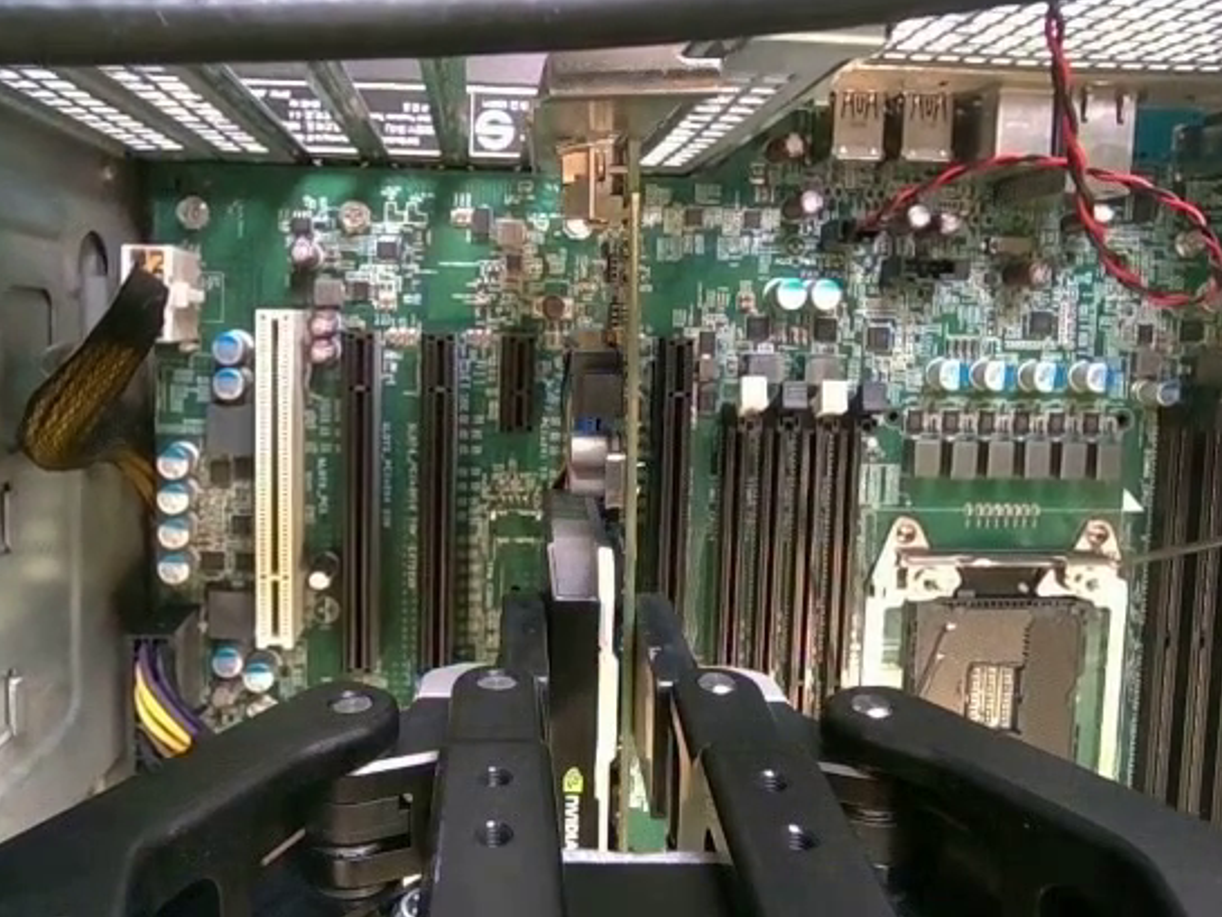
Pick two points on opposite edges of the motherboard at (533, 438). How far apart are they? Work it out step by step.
True size ~ 27.8 cm
Edges: (156, 417), (1167, 474)
Apparent size = sqrt((1167 - 156)**2 + (474 - 417)**2) = 1013 px
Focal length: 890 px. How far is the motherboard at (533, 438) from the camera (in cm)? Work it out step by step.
Distance from the camera = focal length * true size / apparent size = 890 * 27.8 / 1013 = 24.4 cm
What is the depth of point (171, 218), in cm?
22.9
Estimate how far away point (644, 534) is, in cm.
23.7
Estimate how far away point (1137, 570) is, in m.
0.25
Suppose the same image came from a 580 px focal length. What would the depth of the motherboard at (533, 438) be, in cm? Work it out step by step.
Distance from the camera = focal length * true size / apparent size = 580 * 27.8 / 1013 = 15.9 cm
